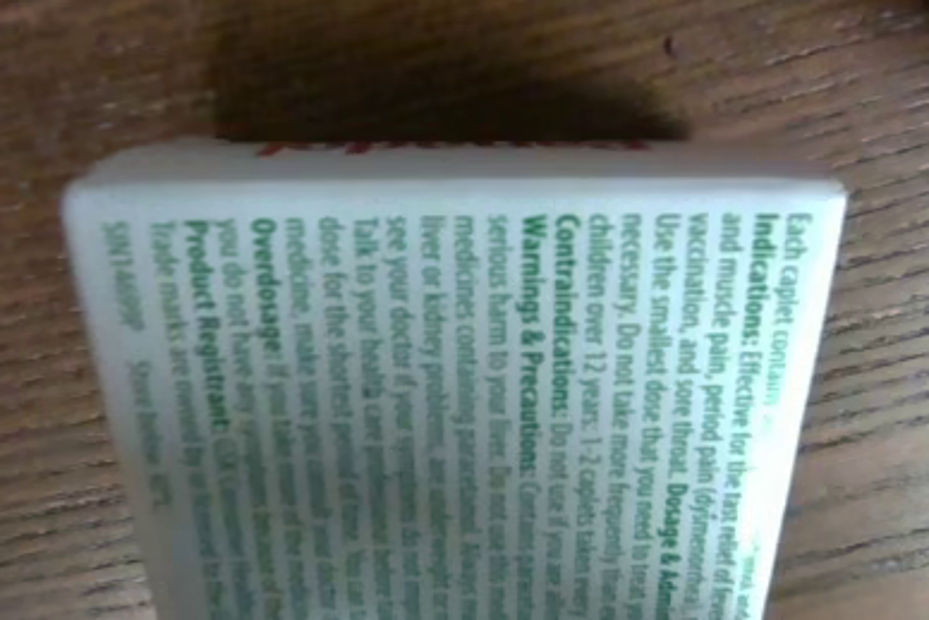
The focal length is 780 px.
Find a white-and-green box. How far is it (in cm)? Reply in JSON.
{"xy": [456, 446], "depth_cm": 5.7}
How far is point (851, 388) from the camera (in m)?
0.088
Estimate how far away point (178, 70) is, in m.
0.071
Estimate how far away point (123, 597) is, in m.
0.096
